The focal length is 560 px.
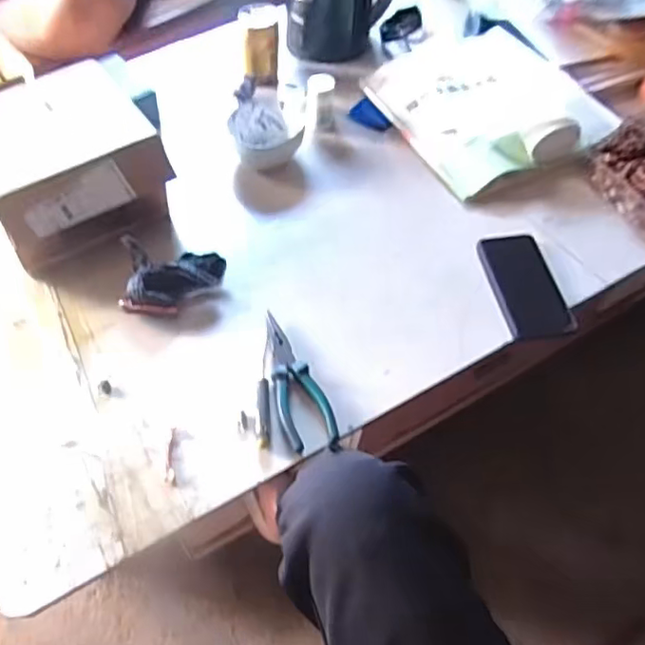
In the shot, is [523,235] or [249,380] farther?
[523,235]

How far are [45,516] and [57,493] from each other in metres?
0.03

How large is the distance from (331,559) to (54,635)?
696mm

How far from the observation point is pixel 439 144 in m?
0.89

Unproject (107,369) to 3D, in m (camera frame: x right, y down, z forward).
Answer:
(-0.257, 0.058, 0.640)

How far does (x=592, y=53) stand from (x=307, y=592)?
880 millimetres

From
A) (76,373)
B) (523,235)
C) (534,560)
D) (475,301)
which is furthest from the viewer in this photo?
(534,560)

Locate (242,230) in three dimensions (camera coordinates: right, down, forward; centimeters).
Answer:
(-11.8, -11.7, 81.2)

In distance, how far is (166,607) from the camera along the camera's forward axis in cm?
87.2

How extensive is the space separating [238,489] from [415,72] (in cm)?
68.8

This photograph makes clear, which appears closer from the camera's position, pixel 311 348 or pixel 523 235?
pixel 311 348

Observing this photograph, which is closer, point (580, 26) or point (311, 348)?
point (311, 348)

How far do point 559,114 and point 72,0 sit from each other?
2.716 ft

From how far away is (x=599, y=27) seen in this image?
98.8cm

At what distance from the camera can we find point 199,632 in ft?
2.80

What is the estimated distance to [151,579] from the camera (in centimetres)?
89.7

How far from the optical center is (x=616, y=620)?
2.762 ft

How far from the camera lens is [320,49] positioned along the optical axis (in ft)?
3.35

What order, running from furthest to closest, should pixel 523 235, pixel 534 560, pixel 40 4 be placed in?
pixel 40 4 → pixel 534 560 → pixel 523 235

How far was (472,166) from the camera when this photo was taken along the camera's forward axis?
2.837 ft

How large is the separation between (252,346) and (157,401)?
0.13 metres

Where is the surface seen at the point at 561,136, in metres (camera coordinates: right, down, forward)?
(0.303, -0.227, 0.862)

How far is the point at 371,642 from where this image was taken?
41.2 centimetres
